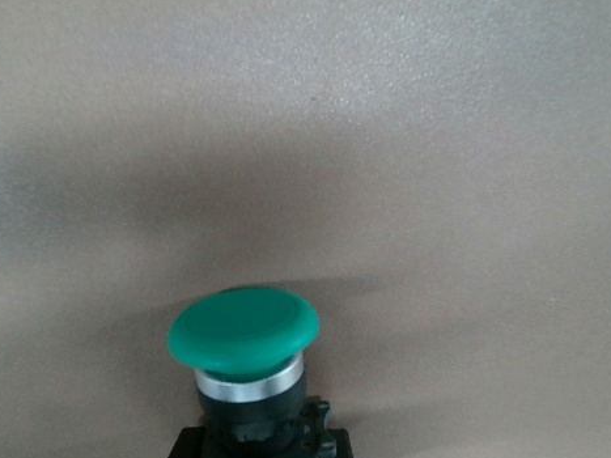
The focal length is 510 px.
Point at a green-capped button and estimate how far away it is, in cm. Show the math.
Location: (237, 334)
Edges: (169, 334), (317, 334)
Apparent size = 317 - 169 = 148 px
Actual size ≈ 3.7 cm
Depth = focal length × actual size / apparent size = 510 × 3.7 / 148 = 12.8 cm
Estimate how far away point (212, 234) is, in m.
0.140
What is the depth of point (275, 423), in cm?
13.0
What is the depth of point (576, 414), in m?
0.162
